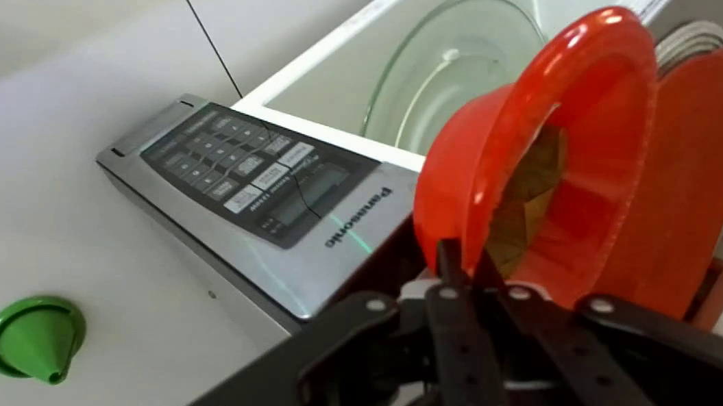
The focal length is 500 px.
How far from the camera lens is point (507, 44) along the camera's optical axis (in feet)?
1.948

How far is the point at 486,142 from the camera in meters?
0.144

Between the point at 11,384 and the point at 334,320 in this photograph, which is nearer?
the point at 334,320

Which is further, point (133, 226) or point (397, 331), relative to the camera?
point (133, 226)

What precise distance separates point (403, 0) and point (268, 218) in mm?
330

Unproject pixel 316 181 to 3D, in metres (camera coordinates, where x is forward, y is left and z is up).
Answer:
(0.261, 0.023, 0.011)

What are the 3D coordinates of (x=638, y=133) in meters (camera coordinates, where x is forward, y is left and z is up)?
(0.213, -0.118, 0.030)

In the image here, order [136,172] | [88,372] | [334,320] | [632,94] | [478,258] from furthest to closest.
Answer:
[88,372] → [136,172] → [632,94] → [478,258] → [334,320]

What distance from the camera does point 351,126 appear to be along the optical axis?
1.611 ft

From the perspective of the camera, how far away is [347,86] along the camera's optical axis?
47.6cm

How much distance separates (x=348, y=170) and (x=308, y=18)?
11.47 inches

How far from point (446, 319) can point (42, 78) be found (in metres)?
0.374

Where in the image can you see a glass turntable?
(450, 70)

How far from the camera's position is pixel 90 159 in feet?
1.320

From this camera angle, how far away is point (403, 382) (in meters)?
0.124

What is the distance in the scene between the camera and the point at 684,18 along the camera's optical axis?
341 mm

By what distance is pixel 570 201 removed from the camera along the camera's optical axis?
9.27 inches

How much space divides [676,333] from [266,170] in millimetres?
221
